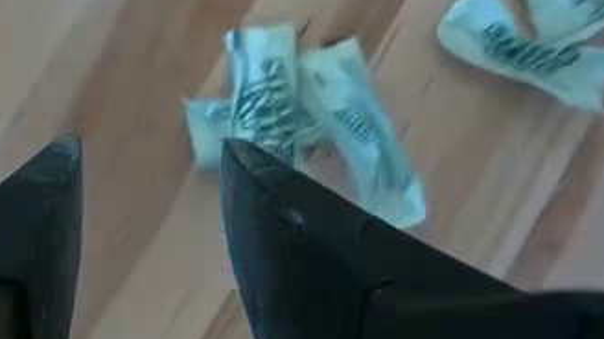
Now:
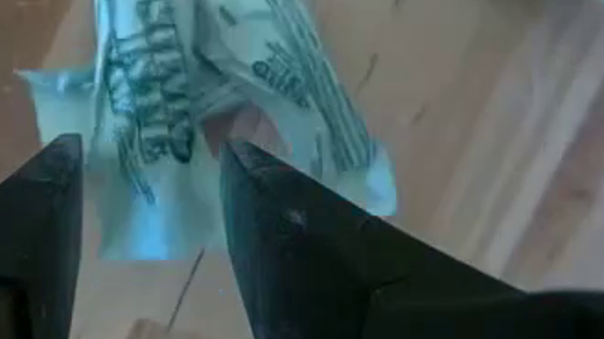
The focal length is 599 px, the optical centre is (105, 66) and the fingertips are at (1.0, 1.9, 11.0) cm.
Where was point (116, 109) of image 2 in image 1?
[245, 128]
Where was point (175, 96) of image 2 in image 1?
[285, 121]
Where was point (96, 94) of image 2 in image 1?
[231, 119]
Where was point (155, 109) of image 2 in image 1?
[271, 128]
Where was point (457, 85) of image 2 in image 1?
[465, 150]
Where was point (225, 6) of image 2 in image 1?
[318, 72]
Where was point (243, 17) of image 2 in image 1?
[330, 81]
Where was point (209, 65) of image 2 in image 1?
[305, 110]
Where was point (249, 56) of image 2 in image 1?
[332, 106]
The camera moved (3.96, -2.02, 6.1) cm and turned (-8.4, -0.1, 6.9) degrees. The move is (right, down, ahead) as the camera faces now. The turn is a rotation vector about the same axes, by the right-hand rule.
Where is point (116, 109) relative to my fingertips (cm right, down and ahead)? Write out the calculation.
Same point in image 1: (245, 128)
Lens distortion: small
Without the rotation = (245, 128) rotated by (8.4, 0.1, -6.9) degrees = (247, 23)
Shift in x = 247 - 116 = 131 px
Pixels from centre = 247 - 105 = 142 px
Depth = (focal length * move right - pixels from centre * move ahead) / shift = (599 * 3.96 - 142 * 6.1) / 131 = (2372.04 - 866.2) / 131 = 1505.84 / 131 = 11.5 cm
Right of the camera = (x - centre x) * depth / focal length = (116 - 105) * 11.5 / 599 = 0.2 cm
Down from the camera = (y - centre y) * depth / focal length = (109 - 66) * 11.5 / 599 = 0.8 cm
Offset = (right, down, depth) - fingertips = (0.2, 0.8, 11.5) - (1.0, 1.9, 11.0) = (-0.8, -1.1, 0.5) cm
Would closing now pinch that exact spot? maybe
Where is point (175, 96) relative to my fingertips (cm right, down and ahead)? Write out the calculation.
Same point in image 1: (285, 121)
Lens distortion: small
Without the rotation = (285, 121) rotated by (8.4, 0.1, -6.9) degrees = (286, 11)
Shift in x = 286 - 175 = 111 px
Pixels from centre = 286 - 105 = 181 px
Depth = (focal length * move right - pixels from centre * move ahead) / shift = (599 * 3.96 - 181 * 6.1) / 111 = (2372.04 - 1104.1) / 111 = 1267.94 / 111 = 11.4 cm
Right of the camera = (x - centre x) * depth / focal length = (175 - 105) * 11.4 / 599 = 1.3 cm
Down from the camera = (y - centre y) * depth / focal length = (96 - 66) * 11.4 / 599 = 0.6 cm
Offset = (right, down, depth) - fingertips = (1.3, 0.6, 11.4) - (1.0, 1.9, 11.0) = (0.3, -1.3, 0.4) cm
Would closing now pinch that exact spot? maybe
